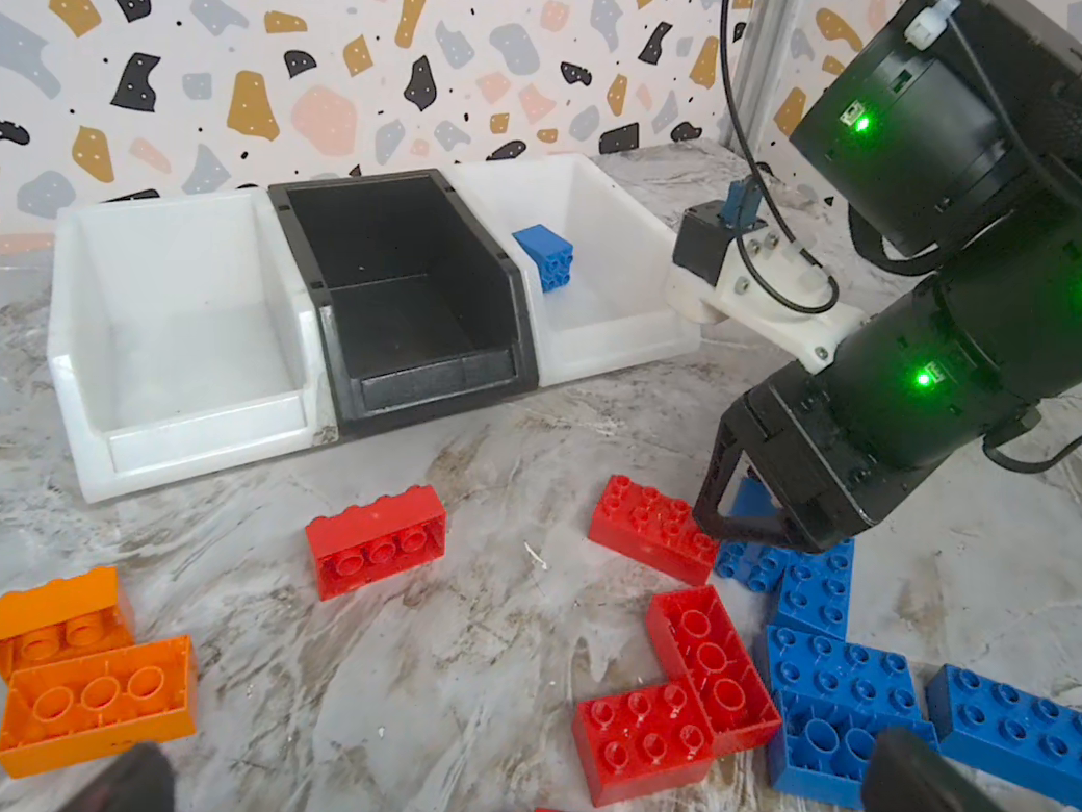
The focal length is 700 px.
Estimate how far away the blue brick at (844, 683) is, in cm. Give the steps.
Actual size ~ 6.6 cm
Edge pixels: (766, 664), (917, 701)
Size in pixels = sqrt((917 - 766)**2 + (701 - 664)**2) = 155 px
Depth = focal length * actual size / size in pixels = 700 * 6.6 / 155 = 29.8 cm
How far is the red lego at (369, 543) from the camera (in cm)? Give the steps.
Actual size ~ 6.8 cm
Edge pixels: (314, 561), (446, 519)
Size in pixels = sqrt((446 - 314)**2 + (561 - 519)**2) = 139 px
Depth = focal length * actual size / size in pixels = 700 * 6.8 / 139 = 34.2 cm
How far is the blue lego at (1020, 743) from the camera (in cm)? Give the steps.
Actual size ~ 3.6 cm
Edge pixels: (1007, 780), (1038, 697)
Size in pixels = sqrt((1038 - 1007)**2 + (780 - 697)**2) = 89 px
Depth = focal length * actual size / size in pixels = 700 * 3.6 / 89 = 28.3 cm
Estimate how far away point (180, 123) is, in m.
0.55
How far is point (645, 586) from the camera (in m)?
0.36
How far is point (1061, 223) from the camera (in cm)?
21.0
